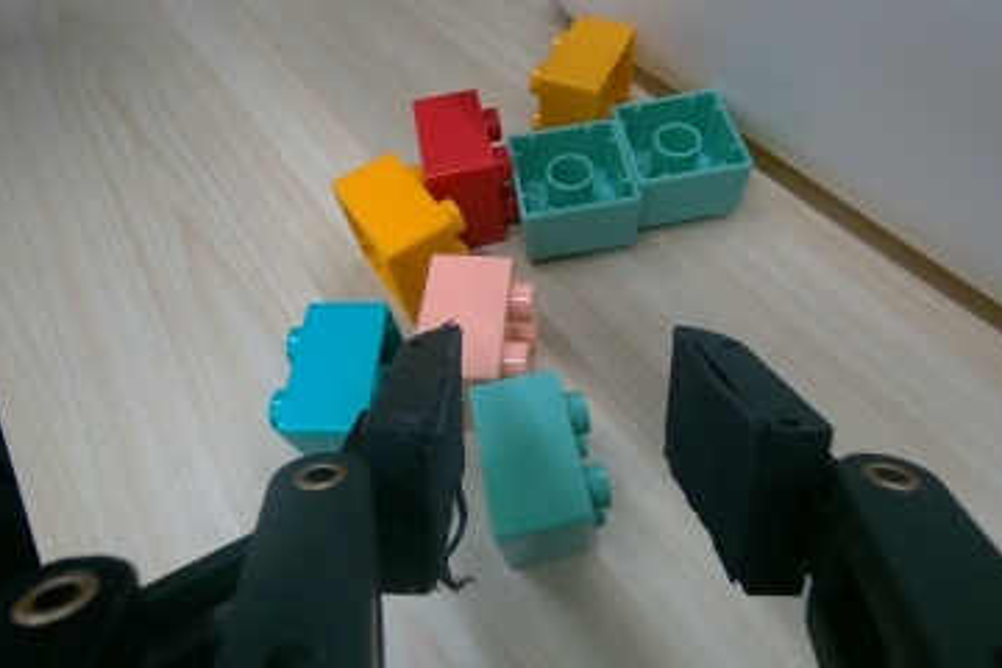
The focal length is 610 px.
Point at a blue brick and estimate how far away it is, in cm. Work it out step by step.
Position in the image: (335, 366)
Edge pixels: (292, 444), (363, 302)
Apparent size = √((363 − 292)² + (444 − 302)²) = 159 px
Real size ≈ 3.4 cm
Depth = focal length × real size / apparent size = 610 × 3.4 / 159 = 13.0 cm
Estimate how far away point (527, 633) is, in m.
0.13
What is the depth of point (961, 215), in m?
0.14
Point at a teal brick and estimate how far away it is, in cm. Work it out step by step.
Position in the image: (538, 466)
Edge pixels: (482, 480), (585, 454)
Apparent size = √((585 − 482)² + (480 − 454)²) = 106 px
Real size ≈ 2.0 cm
Depth = focal length × real size / apparent size = 610 × 2.0 / 106 = 11.5 cm
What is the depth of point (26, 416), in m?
0.17
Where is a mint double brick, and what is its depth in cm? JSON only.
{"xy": [622, 176], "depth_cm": 16.6}
